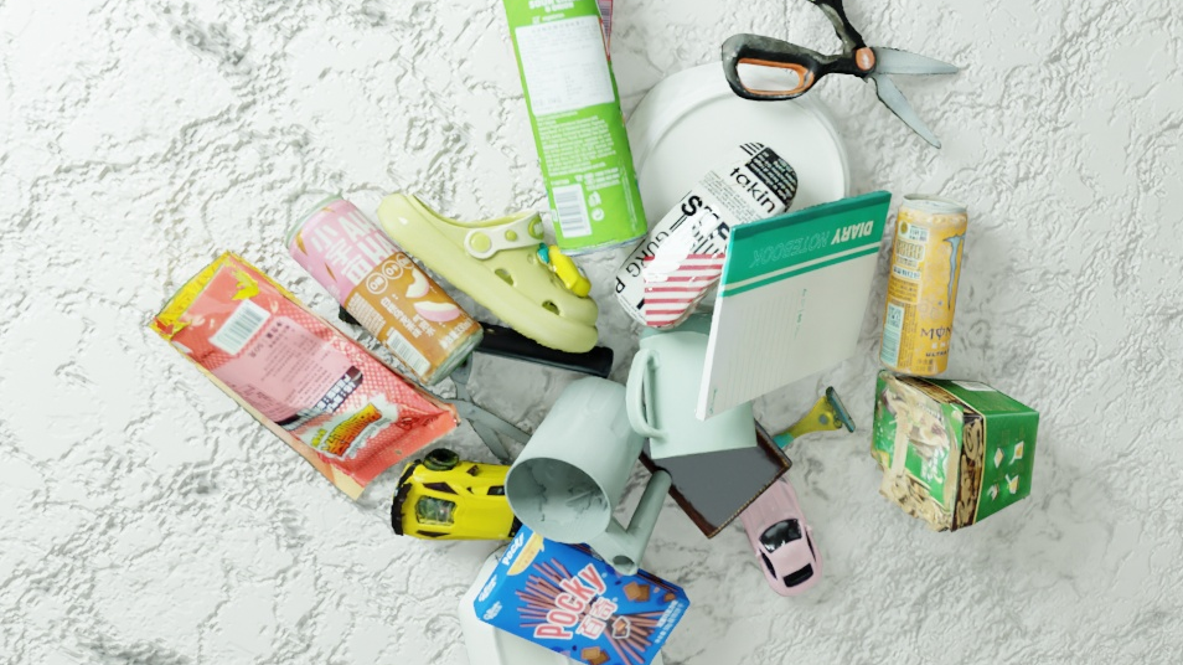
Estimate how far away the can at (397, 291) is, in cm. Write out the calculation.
Edges: (307, 214), (460, 364)
True span ≈ 15.3 cm
Apparent span = sqrt((460 - 307)^2 + (364 - 214)^2) = 214 px
Focal length ≈ 1140 px
Distance from the camera = focal length * true span / apparent span = 1140 * 15.3 / 214 = 81.5 cm
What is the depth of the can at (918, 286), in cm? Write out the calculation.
Edges: (935, 198), (910, 375)
True span ≈ 14.9 cm
Apparent span = sqrt((935 - 910)^2 + (375 - 198)^2) = 179 px
Distance from the camera = focal length * true span / apparent span = 1140 * 14.9 / 179 = 94.9 cm
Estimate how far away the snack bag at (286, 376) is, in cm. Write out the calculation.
Edges: (193, 276), (407, 459)
True span ≈ 20.5 cm
Apparent span = sqrt((407 - 193)^2 + (459 - 276)^2) = 282 px
Distance from the camera = focal length * true span / apparent span = 1140 * 20.5 / 282 = 82.9 cm
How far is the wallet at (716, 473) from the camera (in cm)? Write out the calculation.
Edges: (674, 499), (761, 426)
True span ≈ 9.4 cm
Apparent span = sqrt((761 - 674)^2 + (499 - 426)^2) = 114 px
Distance from the camera = focal length * true span / apparent span = 1140 * 9.4 / 114 = 94.0 cm
